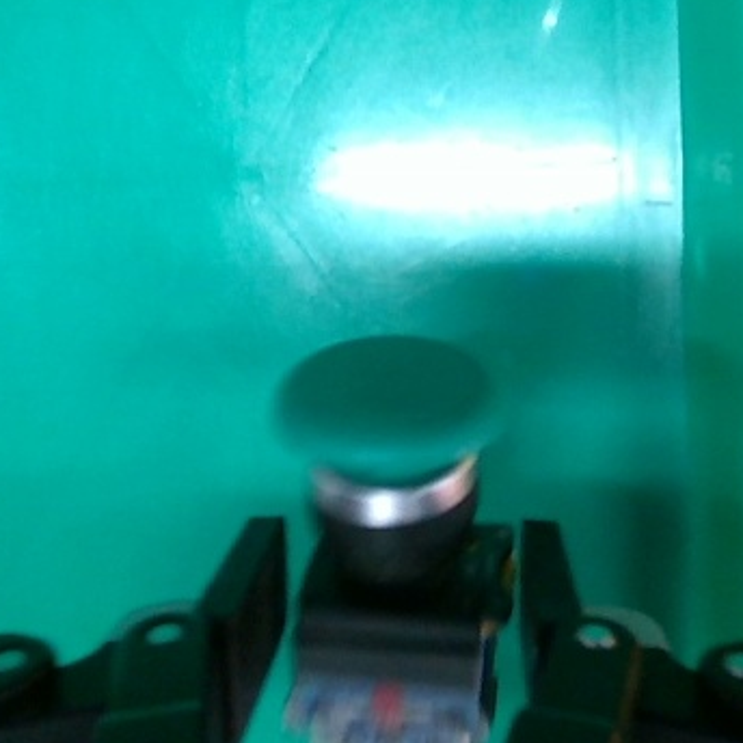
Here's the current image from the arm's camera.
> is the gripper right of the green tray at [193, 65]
Yes
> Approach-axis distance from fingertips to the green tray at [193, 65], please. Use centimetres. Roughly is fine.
6
